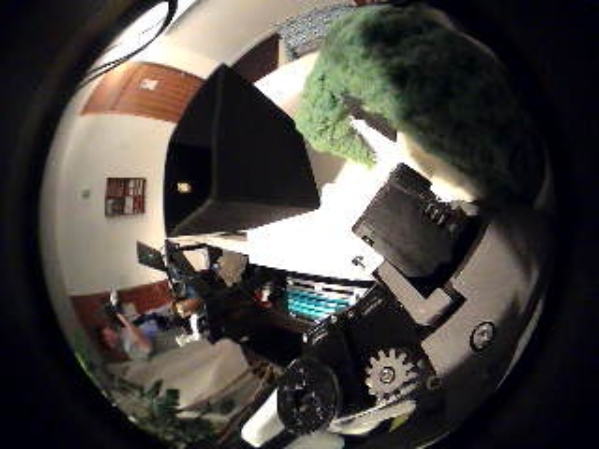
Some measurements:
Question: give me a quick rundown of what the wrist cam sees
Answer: Fisheye view of a room with pale walls, with a big fuzzy green object at the upper right and a large dark boxy shape left of centre. Gripper hardware, including a grey gear, fills the lower right. Someone seems to be at the lower left, near some green leaves.

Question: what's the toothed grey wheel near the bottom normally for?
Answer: It's a gear, used to pass rotation on to another part.

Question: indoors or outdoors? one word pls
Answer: Indoors

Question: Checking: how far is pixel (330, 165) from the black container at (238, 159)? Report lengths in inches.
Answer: The straight-line distance between pixel (330, 165) and the black container at (238, 159) is 10.1 inches.

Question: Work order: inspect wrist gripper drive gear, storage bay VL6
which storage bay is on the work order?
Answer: Bay VL6

